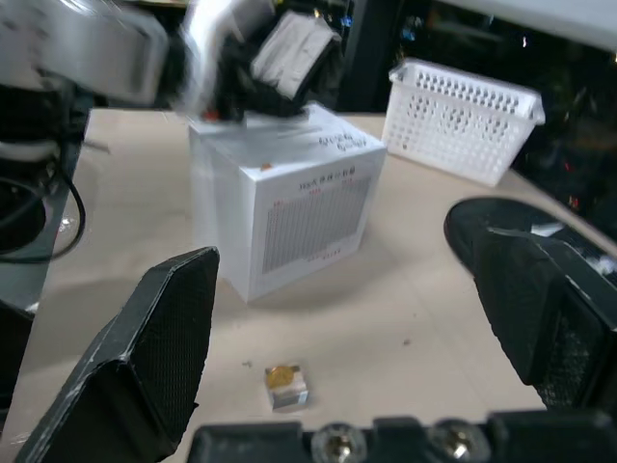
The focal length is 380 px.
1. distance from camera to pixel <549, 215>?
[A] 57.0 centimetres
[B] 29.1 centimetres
[A] 57.0 centimetres
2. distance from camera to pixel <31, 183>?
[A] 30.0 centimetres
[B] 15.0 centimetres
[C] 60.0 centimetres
[A] 30.0 centimetres
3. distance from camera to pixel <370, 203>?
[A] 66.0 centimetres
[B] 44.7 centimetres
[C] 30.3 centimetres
[B] 44.7 centimetres
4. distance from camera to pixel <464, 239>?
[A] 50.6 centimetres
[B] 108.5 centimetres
[A] 50.6 centimetres
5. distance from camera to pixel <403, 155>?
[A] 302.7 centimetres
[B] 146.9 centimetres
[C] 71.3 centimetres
[C] 71.3 centimetres
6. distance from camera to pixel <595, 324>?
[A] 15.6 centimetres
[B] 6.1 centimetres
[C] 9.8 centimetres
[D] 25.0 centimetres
[B] 6.1 centimetres
